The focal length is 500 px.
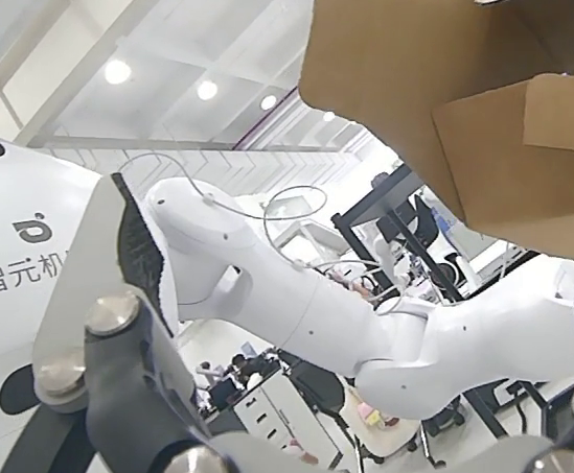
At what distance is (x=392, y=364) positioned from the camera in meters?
0.51

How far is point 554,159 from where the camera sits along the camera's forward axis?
12.4 centimetres

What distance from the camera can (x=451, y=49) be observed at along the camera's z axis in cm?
13.0

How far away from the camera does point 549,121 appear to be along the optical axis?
0.382ft

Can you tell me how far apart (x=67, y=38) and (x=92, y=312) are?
15.569 ft

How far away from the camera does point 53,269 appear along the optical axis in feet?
1.06

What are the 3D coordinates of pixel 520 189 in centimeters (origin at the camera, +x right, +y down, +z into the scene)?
(6.2, -0.9, 13.2)

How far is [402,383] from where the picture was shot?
51.2cm

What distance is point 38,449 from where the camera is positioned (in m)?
0.09

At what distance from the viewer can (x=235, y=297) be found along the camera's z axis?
546 millimetres

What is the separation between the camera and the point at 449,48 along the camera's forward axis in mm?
130

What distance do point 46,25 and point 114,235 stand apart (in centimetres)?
488.0

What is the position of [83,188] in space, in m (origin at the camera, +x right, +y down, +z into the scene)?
(-0.139, -0.032, 0.388)

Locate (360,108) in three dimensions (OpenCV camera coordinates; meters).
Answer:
(0.017, -0.030, 0.125)
